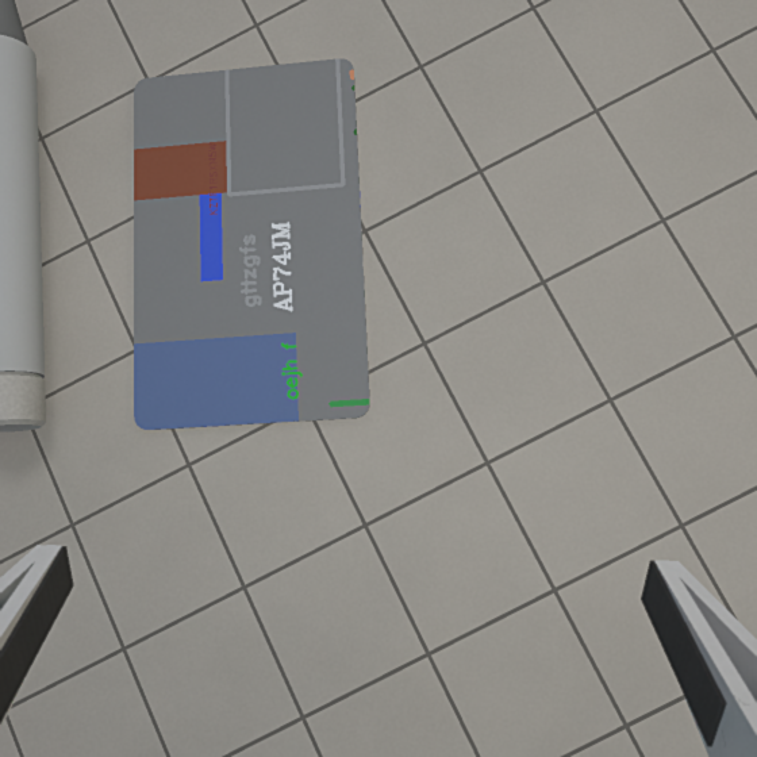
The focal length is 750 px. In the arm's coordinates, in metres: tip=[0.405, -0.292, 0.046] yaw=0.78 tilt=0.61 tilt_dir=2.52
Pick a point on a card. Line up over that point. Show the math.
Card: pixel (248, 248)
Where the gripper would land if it went straight down: (393, 540)
Error right in the picture ≈ -0.036 m
Error up in the picture ≈ 0.066 m
Picture right, in the arm's axes = (cos(yaw), sin(yaw)) = (cos(0.78), sin(0.78)) = (0.711, 0.703)
Picture up, in the arm's axes = (-sin(yaw), cos(yaw)) = (-0.703, 0.711)
Move = error right * picture right + error up * picture up = -0.036 * (0.711, 0.703) + 0.066 * (-0.703, 0.711) = (-0.072, 0.022) m
Goal = tip + move = (0.405, -0.292) + (-0.072, 0.022) = (0.333, -0.270) m
Distance to move = sqrt((-0.072)^2 + 0.022^2) = 0.075 m
Lined up already (within 0.02 m)? 0.075 >= 0.02, so no
